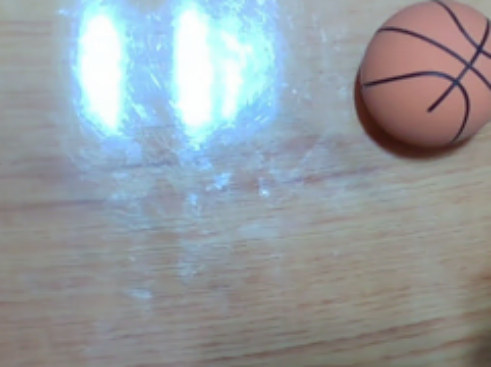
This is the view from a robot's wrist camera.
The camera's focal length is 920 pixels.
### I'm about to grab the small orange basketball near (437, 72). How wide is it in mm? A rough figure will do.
59 mm

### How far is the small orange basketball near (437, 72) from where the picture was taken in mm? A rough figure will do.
365 mm

